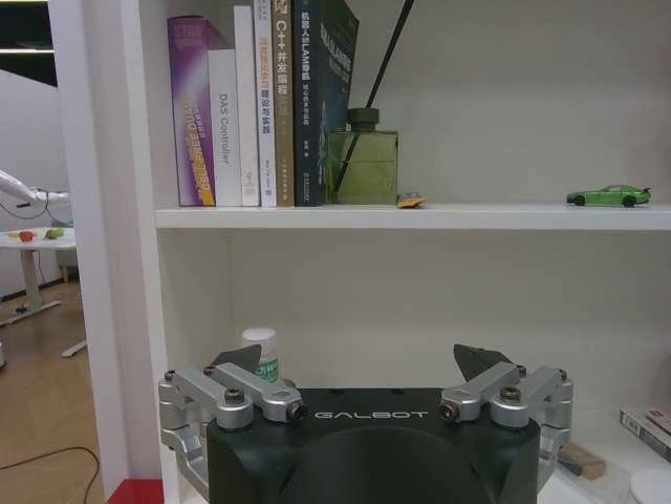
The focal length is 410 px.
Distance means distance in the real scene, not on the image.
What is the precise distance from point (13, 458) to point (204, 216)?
1.974 meters

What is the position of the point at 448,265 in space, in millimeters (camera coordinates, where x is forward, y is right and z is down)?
(656, 175, 12)

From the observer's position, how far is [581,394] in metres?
0.683

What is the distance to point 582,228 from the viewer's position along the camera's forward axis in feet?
1.310

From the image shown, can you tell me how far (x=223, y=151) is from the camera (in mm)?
460

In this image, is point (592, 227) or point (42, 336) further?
point (42, 336)

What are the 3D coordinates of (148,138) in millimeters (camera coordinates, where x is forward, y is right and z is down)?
(406, -188, -119)

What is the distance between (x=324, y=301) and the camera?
2.218 feet

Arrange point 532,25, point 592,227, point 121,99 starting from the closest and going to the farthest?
point 592,227 < point 532,25 < point 121,99

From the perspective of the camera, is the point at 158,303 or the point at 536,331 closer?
the point at 158,303

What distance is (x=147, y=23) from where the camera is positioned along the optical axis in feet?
1.308

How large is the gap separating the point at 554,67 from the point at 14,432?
245.1 centimetres

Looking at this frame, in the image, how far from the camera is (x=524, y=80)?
0.602 meters

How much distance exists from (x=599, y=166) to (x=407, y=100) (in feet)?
1.010

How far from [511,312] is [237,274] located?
1.471 feet

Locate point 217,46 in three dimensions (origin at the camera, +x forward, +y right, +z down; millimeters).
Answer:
(469, -138, -242)

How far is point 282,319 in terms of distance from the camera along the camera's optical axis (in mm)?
684

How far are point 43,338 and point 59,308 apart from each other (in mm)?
807

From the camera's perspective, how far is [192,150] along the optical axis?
46.4cm

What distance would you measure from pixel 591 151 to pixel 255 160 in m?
0.503

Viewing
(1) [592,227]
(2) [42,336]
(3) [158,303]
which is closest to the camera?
(1) [592,227]

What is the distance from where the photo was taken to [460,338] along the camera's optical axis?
0.669 metres

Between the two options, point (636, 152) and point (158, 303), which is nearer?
point (158, 303)
